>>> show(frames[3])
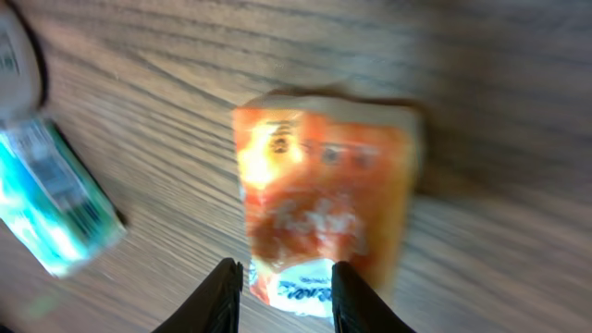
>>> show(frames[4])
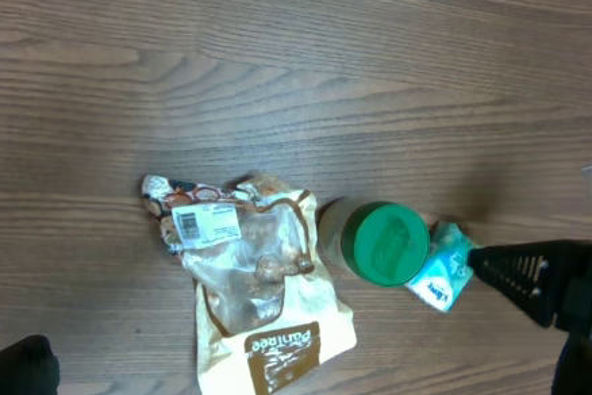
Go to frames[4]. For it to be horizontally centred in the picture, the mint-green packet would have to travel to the left.
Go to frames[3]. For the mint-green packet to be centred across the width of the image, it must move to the right.
